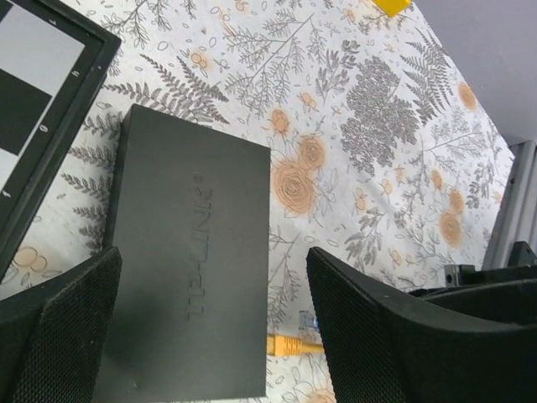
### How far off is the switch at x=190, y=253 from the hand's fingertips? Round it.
2 inches.

